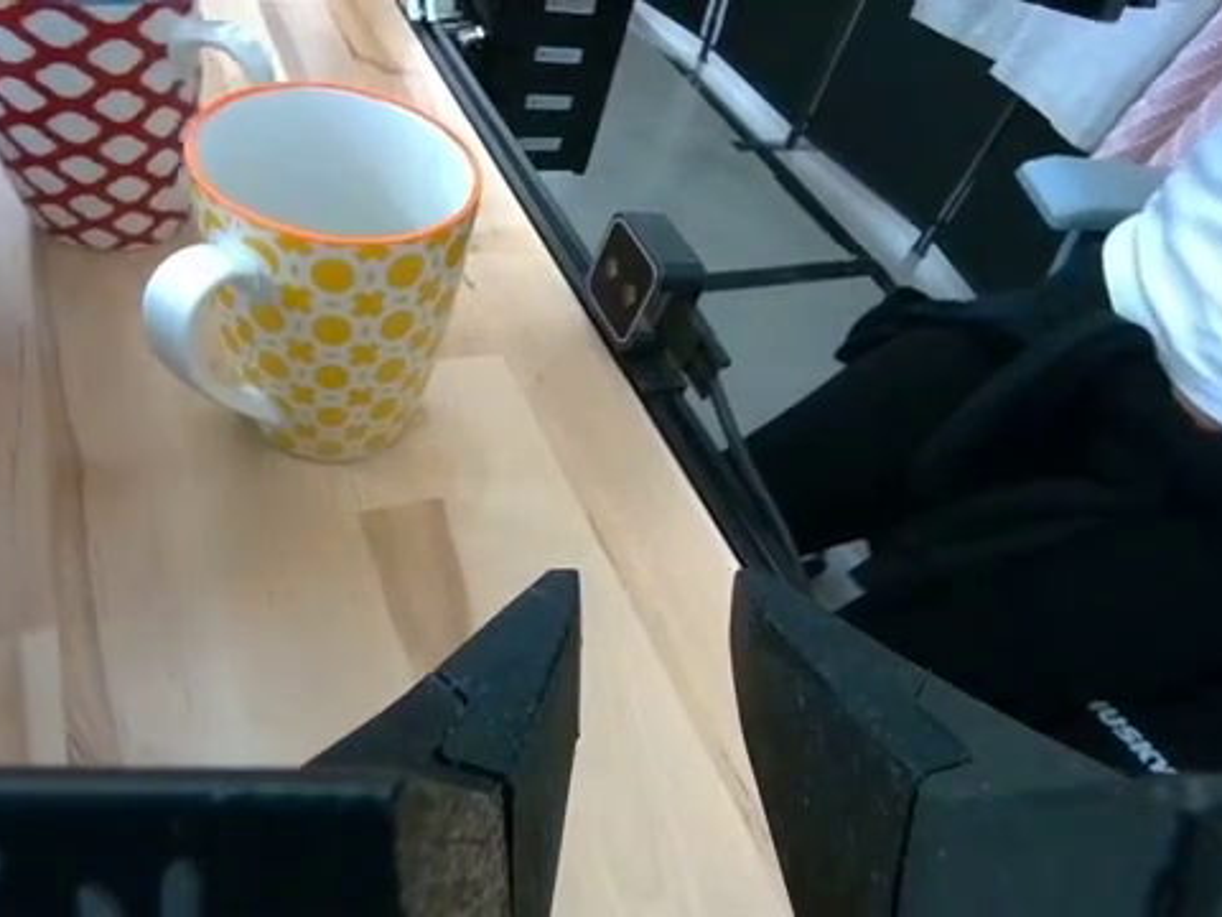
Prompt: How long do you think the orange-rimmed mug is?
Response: 11.7 cm

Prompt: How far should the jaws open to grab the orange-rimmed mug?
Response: 7.6 cm

